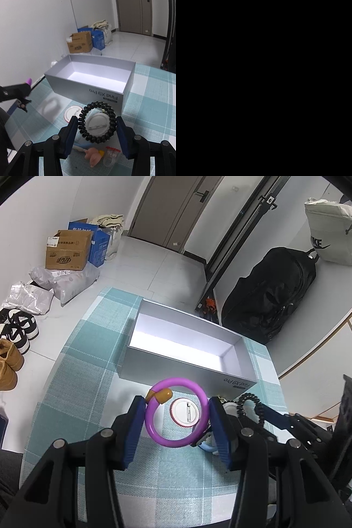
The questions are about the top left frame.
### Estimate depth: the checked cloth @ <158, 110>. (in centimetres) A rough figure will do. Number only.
15

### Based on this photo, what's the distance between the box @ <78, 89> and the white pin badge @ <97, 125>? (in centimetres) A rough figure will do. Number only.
7

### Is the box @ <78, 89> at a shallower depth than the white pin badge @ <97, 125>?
no

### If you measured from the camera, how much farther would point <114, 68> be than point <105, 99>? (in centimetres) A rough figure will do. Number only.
6

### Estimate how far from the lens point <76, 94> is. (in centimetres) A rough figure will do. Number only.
19

